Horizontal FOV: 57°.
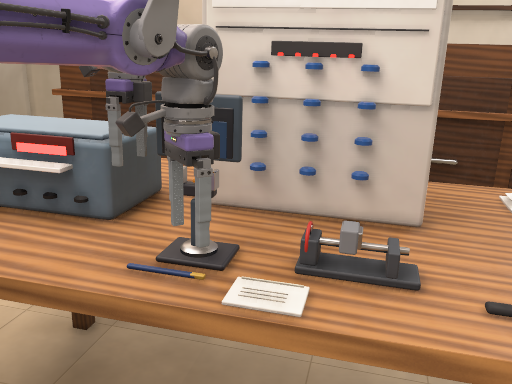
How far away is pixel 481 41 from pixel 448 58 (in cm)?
93.7

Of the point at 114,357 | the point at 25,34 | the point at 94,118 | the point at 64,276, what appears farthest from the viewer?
the point at 94,118

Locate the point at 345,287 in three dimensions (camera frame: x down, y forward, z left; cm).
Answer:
(18.1, 88.7, -16.9)

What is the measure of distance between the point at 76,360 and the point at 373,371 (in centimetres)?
118.0

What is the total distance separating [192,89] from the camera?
58.2 cm

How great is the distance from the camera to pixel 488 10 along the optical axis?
3270 millimetres

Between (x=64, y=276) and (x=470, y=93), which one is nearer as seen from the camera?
(x=64, y=276)

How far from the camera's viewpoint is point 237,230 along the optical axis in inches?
45.45

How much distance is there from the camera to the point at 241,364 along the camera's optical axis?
73.79 inches

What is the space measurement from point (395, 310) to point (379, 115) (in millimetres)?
523

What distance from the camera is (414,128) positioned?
1.139m

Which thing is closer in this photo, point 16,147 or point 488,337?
point 488,337

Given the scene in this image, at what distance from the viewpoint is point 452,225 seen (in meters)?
1.234

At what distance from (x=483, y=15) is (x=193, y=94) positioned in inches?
132.58

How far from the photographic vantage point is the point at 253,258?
3.282ft

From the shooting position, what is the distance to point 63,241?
1.058 m

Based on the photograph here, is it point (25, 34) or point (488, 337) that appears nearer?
point (25, 34)

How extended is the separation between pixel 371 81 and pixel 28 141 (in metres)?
0.858

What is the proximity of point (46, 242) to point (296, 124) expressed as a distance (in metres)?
0.660

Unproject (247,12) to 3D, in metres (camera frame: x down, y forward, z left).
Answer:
(-0.442, 1.155, 0.021)

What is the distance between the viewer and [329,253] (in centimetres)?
99.4

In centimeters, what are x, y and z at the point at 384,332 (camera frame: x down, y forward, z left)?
(22.4, 74.7, -20.4)

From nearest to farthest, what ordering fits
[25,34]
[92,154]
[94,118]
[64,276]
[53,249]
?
[25,34]
[64,276]
[53,249]
[92,154]
[94,118]
